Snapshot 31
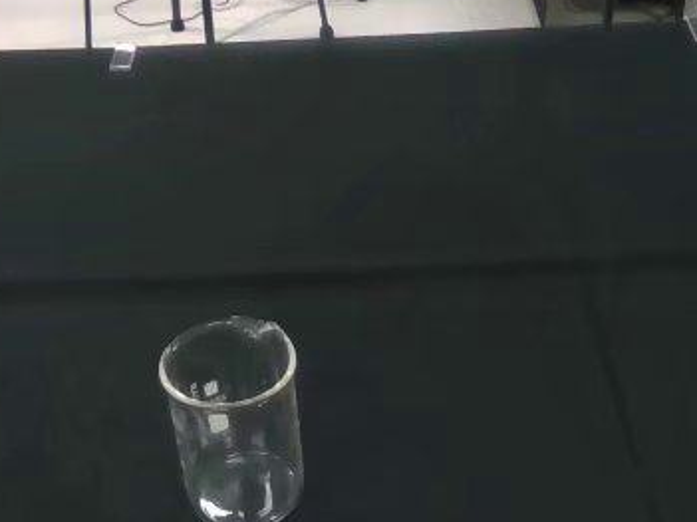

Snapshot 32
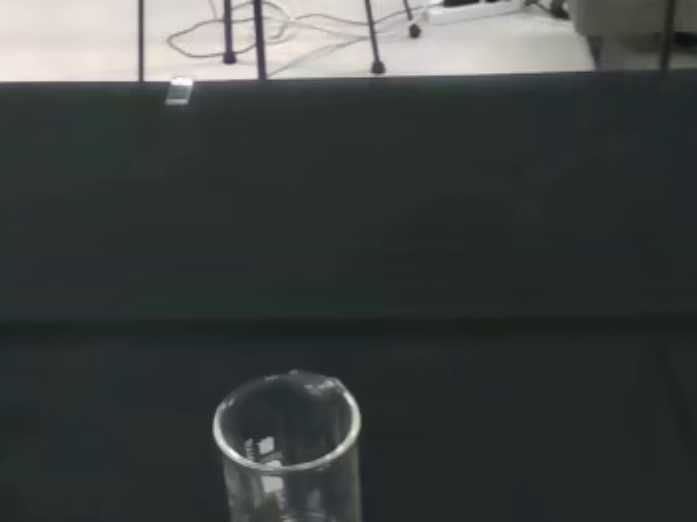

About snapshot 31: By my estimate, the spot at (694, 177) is 89 cm from the camera.
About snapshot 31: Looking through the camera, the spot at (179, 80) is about 100 cm away.
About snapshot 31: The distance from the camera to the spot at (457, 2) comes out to 264 cm.
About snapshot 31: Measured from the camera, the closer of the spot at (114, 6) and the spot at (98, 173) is the spot at (98, 173).
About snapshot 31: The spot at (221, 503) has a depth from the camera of 63 cm.
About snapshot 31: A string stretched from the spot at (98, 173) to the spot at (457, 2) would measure 185 cm.
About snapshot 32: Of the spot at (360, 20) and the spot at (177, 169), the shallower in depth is the spot at (177, 169).
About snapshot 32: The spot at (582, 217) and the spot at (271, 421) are 35 cm apart.
